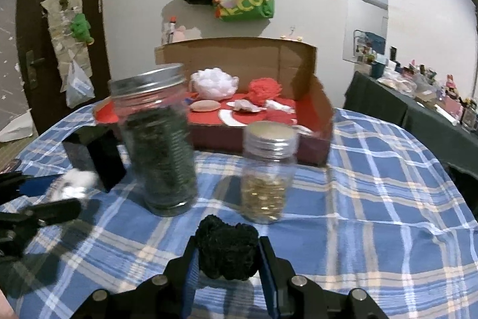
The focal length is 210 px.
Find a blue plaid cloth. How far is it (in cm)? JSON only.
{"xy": [380, 221], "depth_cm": 16.5}
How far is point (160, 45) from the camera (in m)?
1.123
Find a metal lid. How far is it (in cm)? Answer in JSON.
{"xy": [169, 74], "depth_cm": 11.3}
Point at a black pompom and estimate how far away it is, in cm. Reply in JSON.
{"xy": [228, 250], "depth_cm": 10.2}
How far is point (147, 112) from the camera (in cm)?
12.0
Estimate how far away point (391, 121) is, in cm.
59.2
